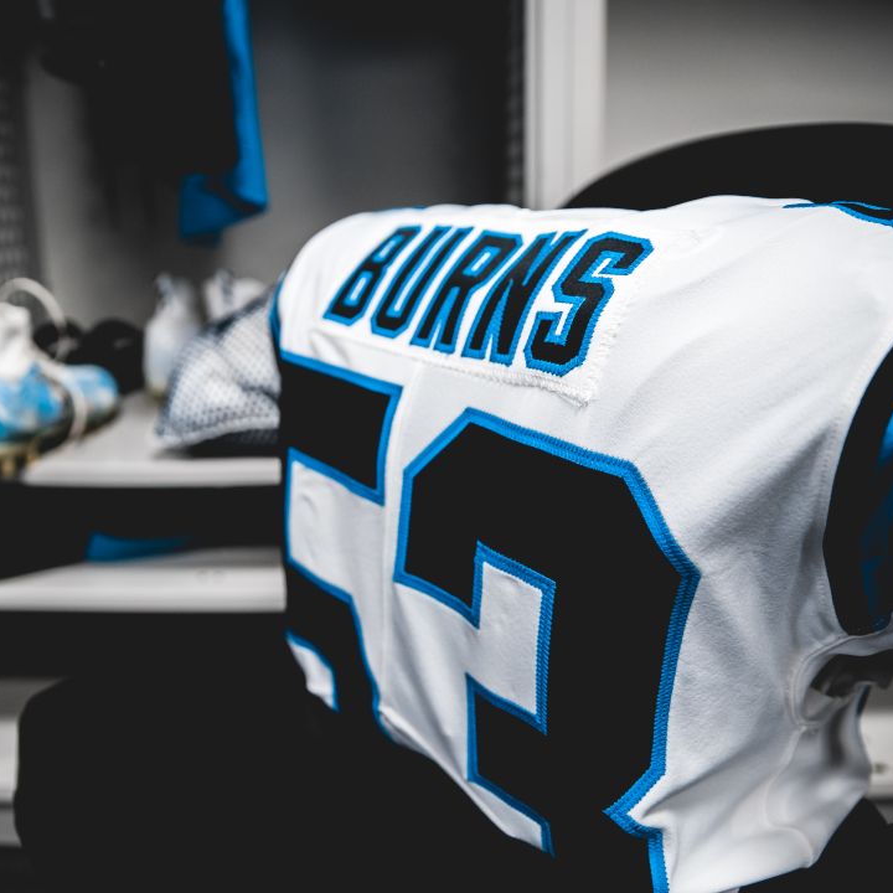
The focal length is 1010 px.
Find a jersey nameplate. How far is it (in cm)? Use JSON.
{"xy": [489, 294], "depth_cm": 62.8}
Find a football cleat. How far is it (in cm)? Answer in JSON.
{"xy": [13, 395], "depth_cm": 111.2}
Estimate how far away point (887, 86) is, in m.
1.407
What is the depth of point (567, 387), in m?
0.568
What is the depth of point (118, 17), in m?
1.193
